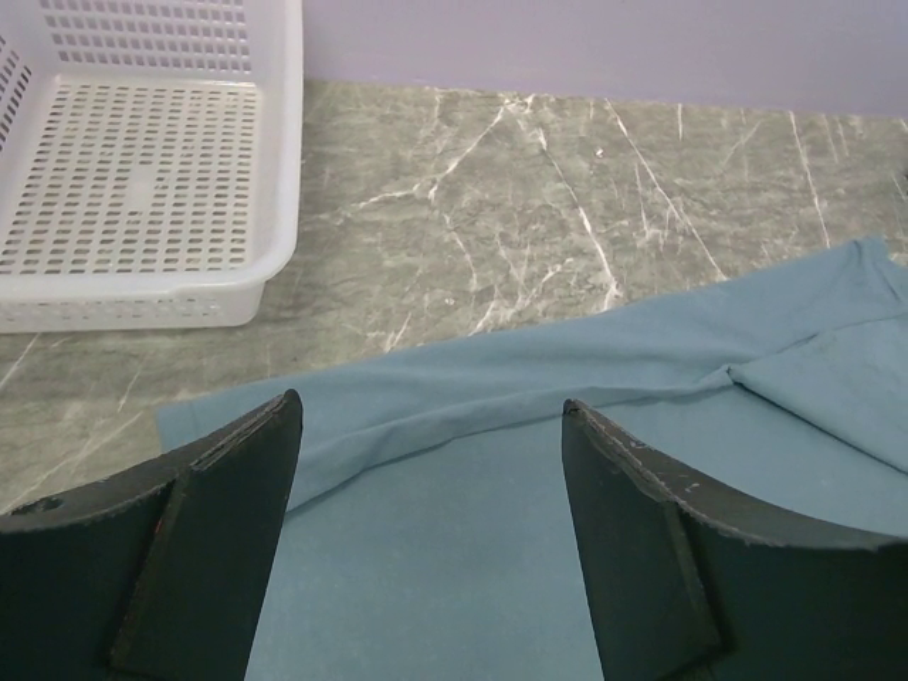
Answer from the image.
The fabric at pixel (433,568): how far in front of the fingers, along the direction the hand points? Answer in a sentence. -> Along the tool axis, the fabric at pixel (433,568) sits beyond the tool tip by 1.1 in.
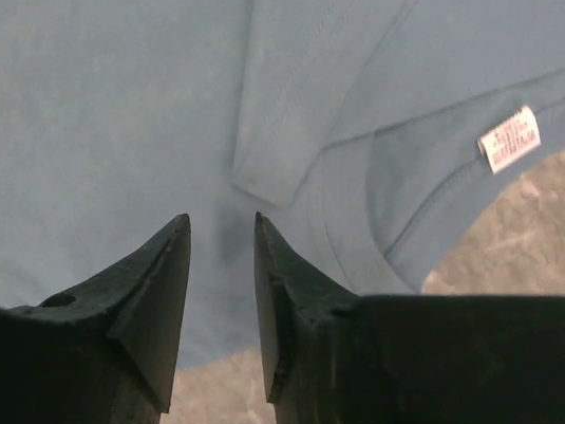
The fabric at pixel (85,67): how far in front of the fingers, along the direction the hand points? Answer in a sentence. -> Along the tool axis, the fabric at pixel (85,67) sits beyond the tool tip by 2.3 in.
